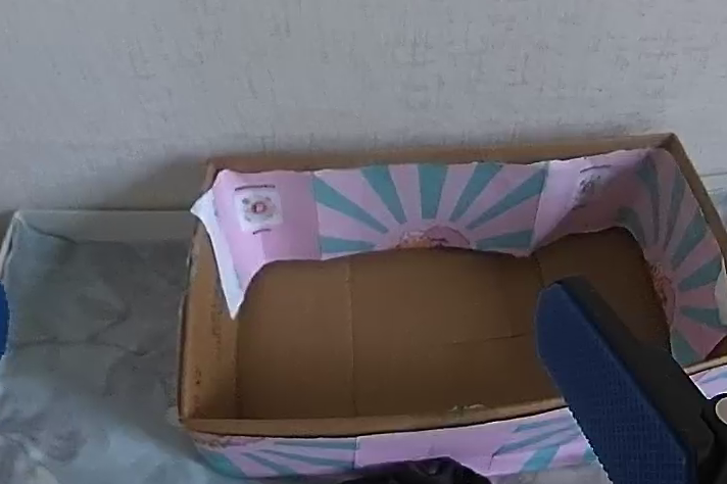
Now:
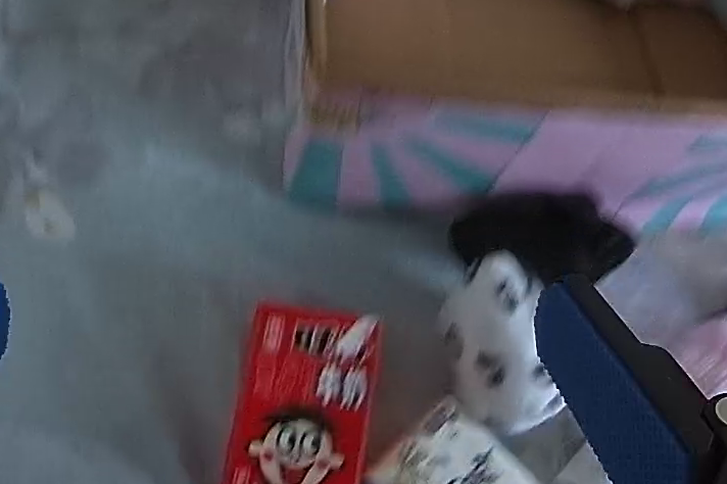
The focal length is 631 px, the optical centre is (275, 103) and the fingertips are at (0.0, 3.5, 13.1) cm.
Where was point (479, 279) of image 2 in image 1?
out of view
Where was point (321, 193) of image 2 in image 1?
[232, 472]
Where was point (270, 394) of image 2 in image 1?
out of view
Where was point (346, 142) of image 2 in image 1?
[223, 452]
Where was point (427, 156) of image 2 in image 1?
[289, 456]
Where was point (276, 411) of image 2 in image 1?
out of view
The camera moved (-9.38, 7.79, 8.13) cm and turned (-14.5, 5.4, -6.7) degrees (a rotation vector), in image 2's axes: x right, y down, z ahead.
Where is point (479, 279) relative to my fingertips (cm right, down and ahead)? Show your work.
Match in image 1: out of view, so can't triangulate
Depth by eye ≈ 23.0 cm
Right of the camera ≈ 7.9 cm
Down from the camera ≈ 6.8 cm
From the fingertips = (right, down, depth) − fingertips = (7.9, 6.8, 23.0) − (0.0, 3.5, 13.1) = (7.9, 3.3, 9.9) cm
Between the fingers? no
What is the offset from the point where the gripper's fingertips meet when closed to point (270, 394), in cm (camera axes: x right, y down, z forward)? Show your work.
Match in image 1: out of view, so can't triangulate
Depth by eye ≈ 21.0 cm
Right of the camera ≈ -0.2 cm
Down from the camera ≈ 10.5 cm
From the fingertips = (right, down, depth) − fingertips = (-0.2, 10.5, 21.0) − (0.0, 3.5, 13.1) = (-0.2, 7.0, 7.9) cm
Between the fingers? no
